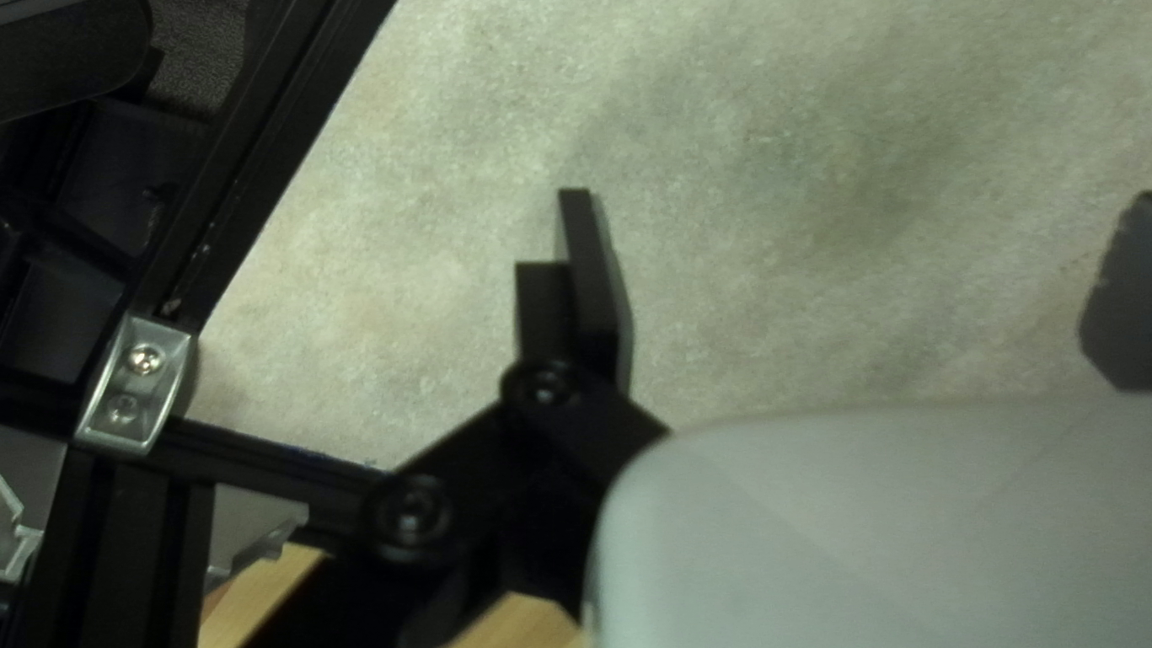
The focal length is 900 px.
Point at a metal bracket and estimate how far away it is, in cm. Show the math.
Location: (143, 367)
Edge pixels: (111, 449), (160, 323)
Size in pixels = √((160 − 111)² + (449 − 323)²) = 135 px
True size ≈ 3.4 cm
Distance = focal length × true size / size in pixels = 900 × 3.4 / 135 = 22.7 cm
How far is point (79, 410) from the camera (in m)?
0.23
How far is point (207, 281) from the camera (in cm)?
23.5
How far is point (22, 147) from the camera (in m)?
0.96
